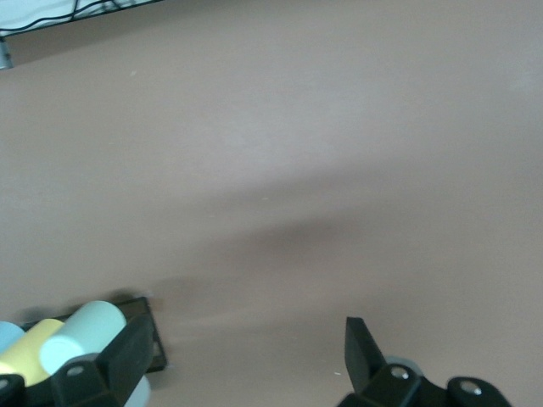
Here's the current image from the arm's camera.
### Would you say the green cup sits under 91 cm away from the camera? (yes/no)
Yes

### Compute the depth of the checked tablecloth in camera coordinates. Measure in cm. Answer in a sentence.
This photo doesn't show any checked tablecloth.

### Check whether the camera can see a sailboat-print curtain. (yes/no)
No

